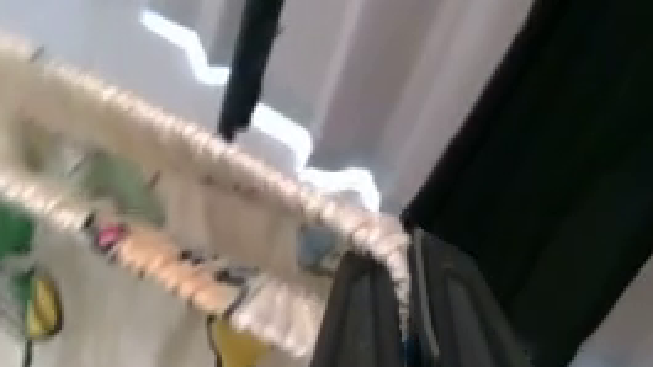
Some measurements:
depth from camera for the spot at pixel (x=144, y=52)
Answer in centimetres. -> roughly 176 centimetres
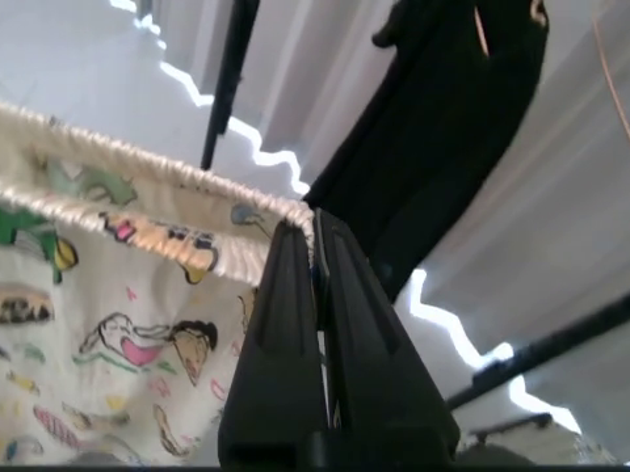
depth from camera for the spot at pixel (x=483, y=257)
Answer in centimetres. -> roughly 137 centimetres
